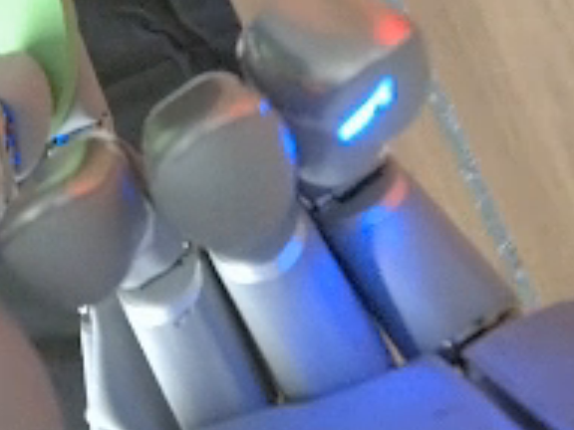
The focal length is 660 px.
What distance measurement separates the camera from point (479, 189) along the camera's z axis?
39.3cm

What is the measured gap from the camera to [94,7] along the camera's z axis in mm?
629

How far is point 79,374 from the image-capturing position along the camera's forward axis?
64.2 cm

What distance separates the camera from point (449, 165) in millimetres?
409

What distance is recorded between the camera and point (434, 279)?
95 millimetres

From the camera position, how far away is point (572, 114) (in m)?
0.30

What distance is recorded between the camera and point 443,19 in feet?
1.14

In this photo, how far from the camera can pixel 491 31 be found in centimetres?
32.4
